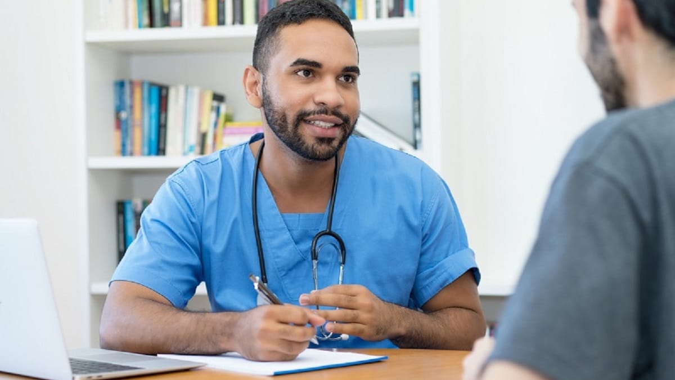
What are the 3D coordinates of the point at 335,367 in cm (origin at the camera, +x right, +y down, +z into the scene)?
(0, 27, 132)

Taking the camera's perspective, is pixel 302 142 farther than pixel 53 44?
No

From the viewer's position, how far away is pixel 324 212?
1.77 m

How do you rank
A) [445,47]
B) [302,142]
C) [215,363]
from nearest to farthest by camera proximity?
[215,363], [302,142], [445,47]

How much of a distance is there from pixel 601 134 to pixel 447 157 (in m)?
1.92

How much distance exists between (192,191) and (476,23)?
132cm

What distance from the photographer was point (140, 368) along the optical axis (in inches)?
50.7

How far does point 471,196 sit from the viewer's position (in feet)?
9.00

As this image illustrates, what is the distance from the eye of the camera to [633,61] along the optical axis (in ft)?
2.41

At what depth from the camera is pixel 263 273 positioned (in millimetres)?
1699

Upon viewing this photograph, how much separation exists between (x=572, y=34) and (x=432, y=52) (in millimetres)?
480

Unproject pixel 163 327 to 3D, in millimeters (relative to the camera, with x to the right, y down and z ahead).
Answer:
(-299, 237, 1496)

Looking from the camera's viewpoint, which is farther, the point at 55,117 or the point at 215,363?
the point at 55,117

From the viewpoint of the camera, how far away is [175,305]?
1695 mm

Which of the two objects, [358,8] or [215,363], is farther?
[358,8]

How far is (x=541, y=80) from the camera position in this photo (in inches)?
106

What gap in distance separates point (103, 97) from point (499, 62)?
1.27 meters

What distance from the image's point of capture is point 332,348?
1.59 meters

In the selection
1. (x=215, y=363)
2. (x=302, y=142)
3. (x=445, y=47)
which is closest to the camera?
(x=215, y=363)

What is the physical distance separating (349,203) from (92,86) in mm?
1286

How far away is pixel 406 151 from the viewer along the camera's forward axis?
2584 millimetres

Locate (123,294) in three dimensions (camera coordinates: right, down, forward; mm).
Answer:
(-397, 193, 1614)

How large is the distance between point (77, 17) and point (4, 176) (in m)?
0.66
